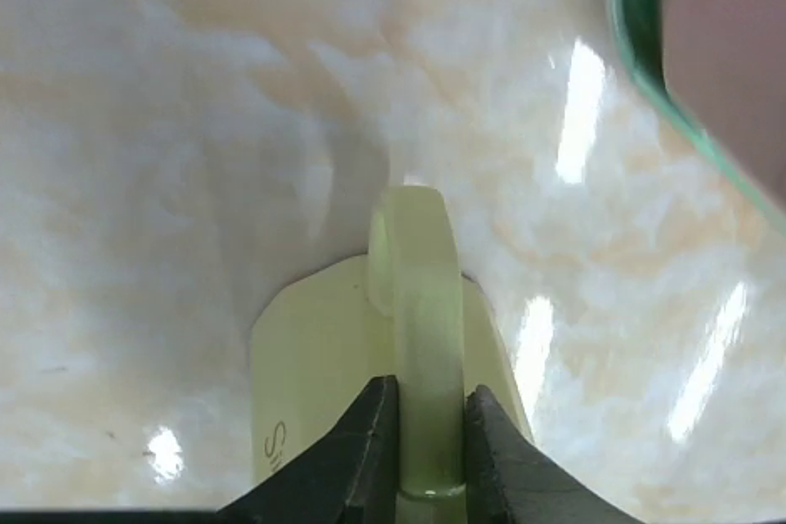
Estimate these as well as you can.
Query: What is the Euclidean distance from the gripper fingertips to the cream mug @ column 441, row 332?
Result: About 0.028 metres.
